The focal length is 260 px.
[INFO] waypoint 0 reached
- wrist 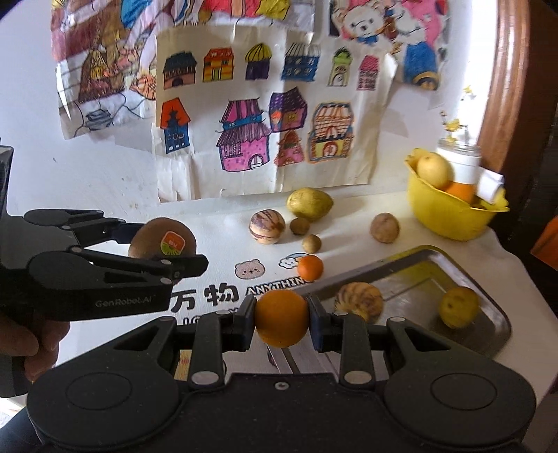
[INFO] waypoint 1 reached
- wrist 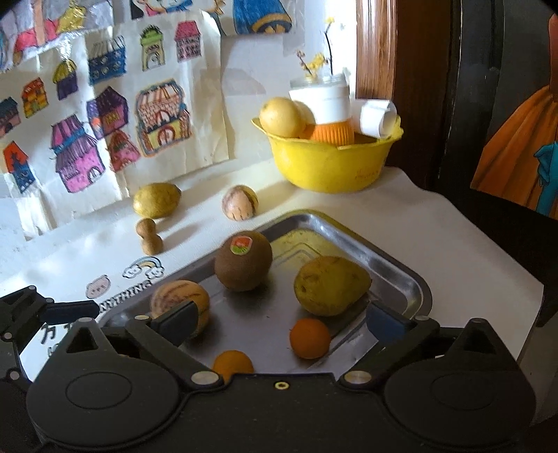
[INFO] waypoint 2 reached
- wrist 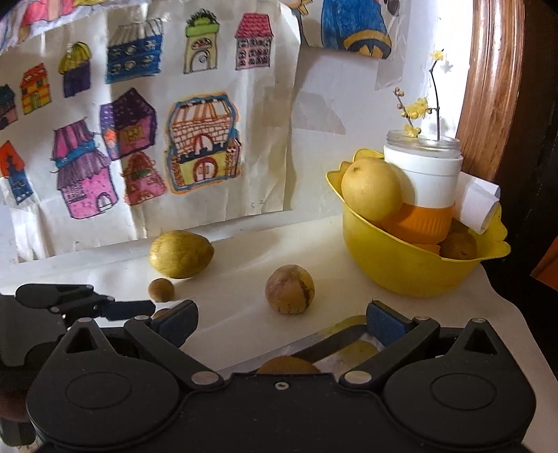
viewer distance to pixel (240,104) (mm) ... 239
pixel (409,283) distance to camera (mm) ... 234
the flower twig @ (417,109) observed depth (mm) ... 249
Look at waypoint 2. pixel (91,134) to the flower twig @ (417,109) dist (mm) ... 359
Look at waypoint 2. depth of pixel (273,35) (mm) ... 200
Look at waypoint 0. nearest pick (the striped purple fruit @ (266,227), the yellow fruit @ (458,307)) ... yellow fruit
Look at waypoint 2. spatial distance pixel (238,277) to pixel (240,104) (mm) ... 188
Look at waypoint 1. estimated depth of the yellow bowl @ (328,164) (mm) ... 307
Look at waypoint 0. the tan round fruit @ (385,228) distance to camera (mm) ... 373
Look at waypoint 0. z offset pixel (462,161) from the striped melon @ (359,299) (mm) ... 79
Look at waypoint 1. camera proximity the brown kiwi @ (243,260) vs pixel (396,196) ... brown kiwi @ (243,260)
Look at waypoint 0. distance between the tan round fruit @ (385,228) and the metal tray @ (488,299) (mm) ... 197
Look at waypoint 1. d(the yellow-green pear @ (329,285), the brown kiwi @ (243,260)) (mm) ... 80
